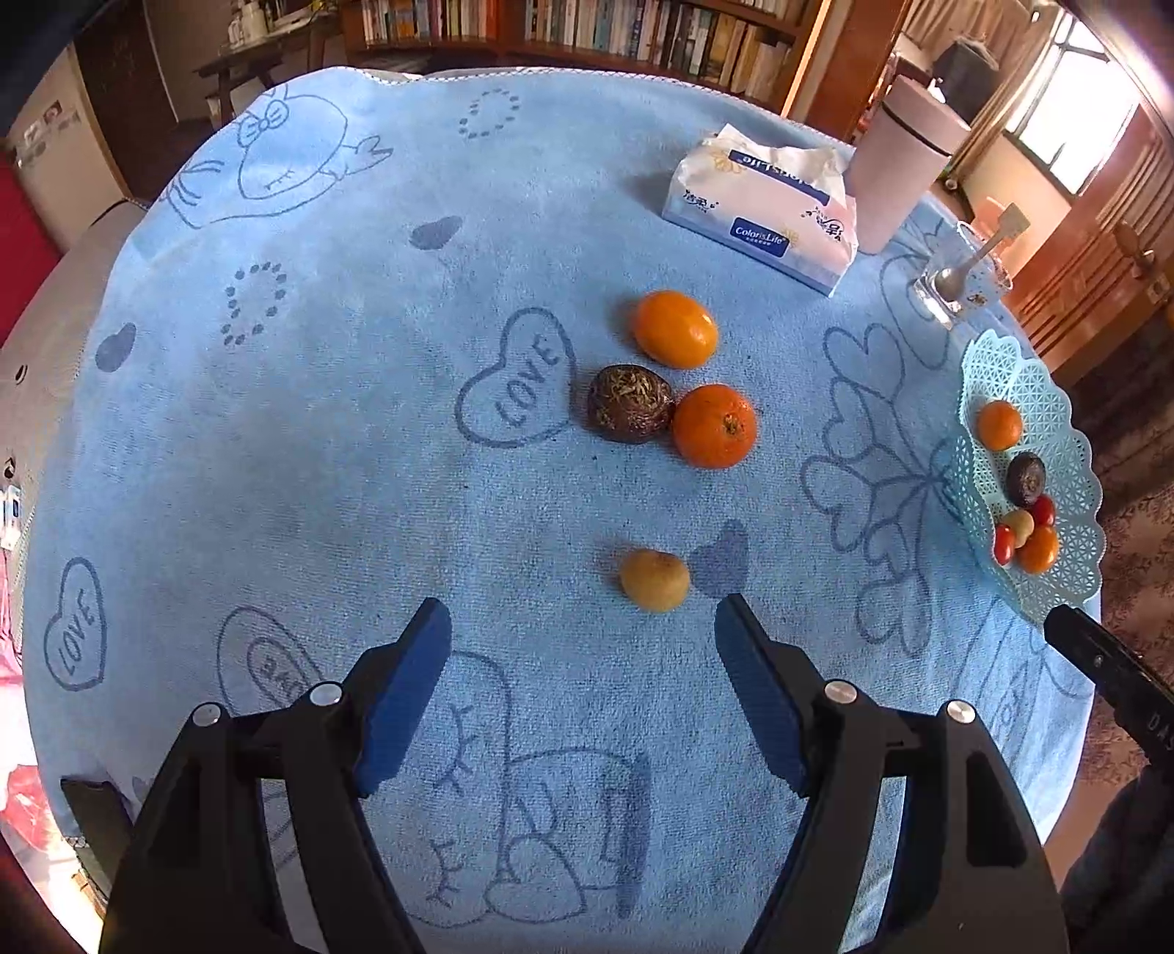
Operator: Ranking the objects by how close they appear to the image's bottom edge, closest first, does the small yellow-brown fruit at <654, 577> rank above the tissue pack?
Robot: yes
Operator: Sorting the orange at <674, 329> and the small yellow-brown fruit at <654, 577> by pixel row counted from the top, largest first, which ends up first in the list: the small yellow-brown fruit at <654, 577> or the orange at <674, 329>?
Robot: the small yellow-brown fruit
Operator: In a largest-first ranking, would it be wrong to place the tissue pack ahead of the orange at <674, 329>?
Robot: no
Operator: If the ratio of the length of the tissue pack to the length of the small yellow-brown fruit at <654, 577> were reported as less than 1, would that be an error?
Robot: yes
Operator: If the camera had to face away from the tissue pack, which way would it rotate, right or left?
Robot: left
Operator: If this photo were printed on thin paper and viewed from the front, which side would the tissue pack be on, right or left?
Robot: right
